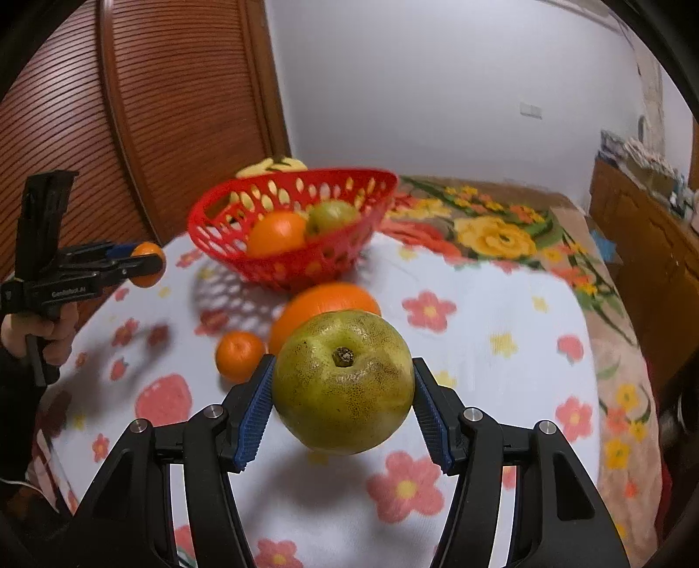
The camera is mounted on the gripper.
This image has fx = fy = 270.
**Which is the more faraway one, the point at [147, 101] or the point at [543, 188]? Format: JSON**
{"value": "point at [543, 188]"}

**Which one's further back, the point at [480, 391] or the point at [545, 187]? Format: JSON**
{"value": "point at [545, 187]"}

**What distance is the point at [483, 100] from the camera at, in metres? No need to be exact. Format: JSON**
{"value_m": 1.3}

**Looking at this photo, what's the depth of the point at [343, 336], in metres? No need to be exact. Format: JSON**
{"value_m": 0.1}

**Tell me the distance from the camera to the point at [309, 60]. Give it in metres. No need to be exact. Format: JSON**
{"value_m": 1.5}

